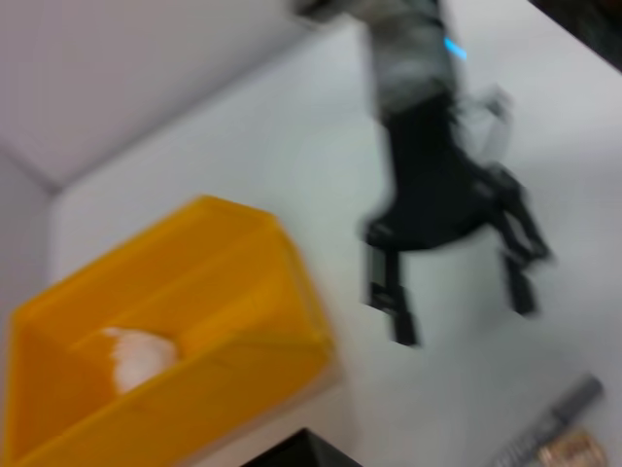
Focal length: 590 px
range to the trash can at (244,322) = 53 centimeters.
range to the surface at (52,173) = 80 centimeters.
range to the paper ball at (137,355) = 50 centimeters.
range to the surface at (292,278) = 45 centimeters.
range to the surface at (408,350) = 44 centimeters.
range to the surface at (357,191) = 56 centimeters.
